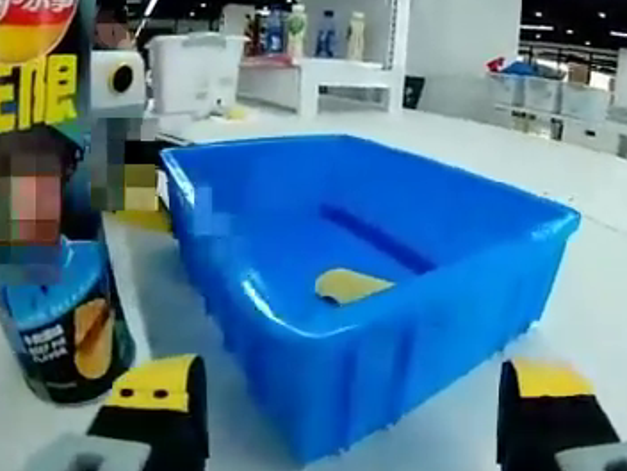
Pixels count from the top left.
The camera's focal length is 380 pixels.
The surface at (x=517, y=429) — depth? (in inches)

The surface at (x=517, y=429) sits about 2.7 inches away.

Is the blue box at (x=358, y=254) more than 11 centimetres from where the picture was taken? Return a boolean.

True

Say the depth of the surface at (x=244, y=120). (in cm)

The camera is 89.2 centimetres from the surface at (x=244, y=120).

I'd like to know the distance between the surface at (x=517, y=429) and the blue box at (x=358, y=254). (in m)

Estimated: 0.211 metres.

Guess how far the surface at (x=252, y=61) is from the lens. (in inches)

47.0 inches.

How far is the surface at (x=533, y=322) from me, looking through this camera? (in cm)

Roughly 18.9 centimetres from the viewpoint.

